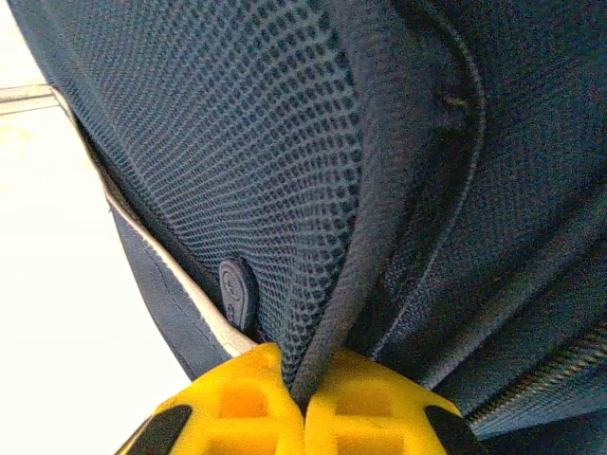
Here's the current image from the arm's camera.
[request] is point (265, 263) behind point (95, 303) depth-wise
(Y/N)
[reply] N
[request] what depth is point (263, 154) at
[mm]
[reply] About 71 mm
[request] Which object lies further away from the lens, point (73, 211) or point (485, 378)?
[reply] Point (73, 211)
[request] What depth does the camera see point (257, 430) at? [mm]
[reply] About 58 mm
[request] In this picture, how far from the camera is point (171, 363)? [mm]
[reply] About 638 mm
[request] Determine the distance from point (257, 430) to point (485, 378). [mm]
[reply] About 52 mm
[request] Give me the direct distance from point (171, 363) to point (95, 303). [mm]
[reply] About 161 mm
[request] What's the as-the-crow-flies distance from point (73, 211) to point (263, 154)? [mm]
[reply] About 643 mm
